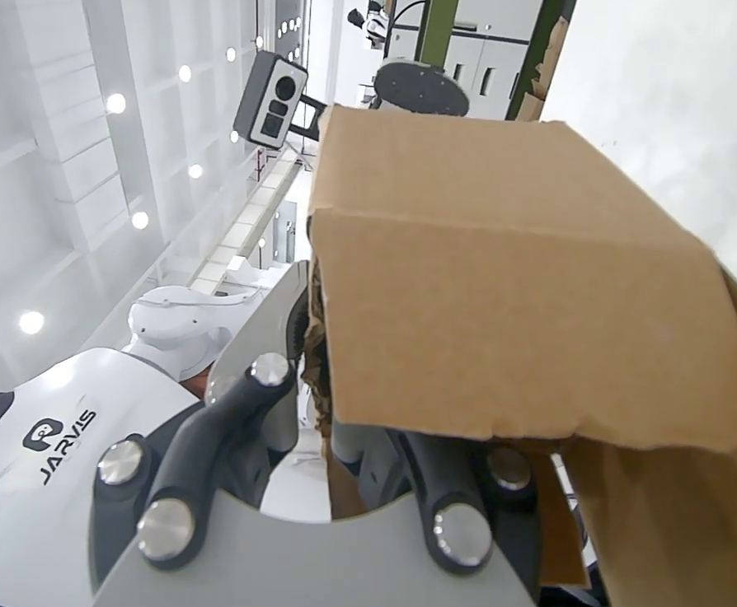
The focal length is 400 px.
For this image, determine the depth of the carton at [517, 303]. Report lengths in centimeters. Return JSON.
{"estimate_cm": 7}
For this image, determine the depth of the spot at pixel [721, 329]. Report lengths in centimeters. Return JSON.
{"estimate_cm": 7}
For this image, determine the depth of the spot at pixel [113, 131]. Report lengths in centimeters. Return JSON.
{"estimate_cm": 413}
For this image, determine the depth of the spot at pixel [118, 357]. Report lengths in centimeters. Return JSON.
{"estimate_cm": 45}
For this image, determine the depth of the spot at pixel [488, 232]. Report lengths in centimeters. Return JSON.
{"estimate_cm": 7}
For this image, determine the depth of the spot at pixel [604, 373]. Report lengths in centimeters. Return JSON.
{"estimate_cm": 7}
